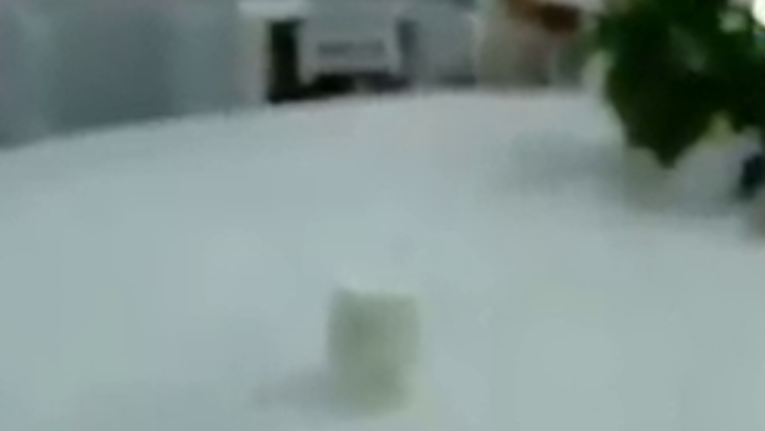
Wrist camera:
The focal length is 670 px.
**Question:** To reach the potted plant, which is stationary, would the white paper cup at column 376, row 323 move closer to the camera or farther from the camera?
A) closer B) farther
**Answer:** B

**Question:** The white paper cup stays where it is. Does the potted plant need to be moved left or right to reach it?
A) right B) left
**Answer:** B

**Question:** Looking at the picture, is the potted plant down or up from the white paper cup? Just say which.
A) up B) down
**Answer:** A

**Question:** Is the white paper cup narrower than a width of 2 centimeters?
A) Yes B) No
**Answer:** B

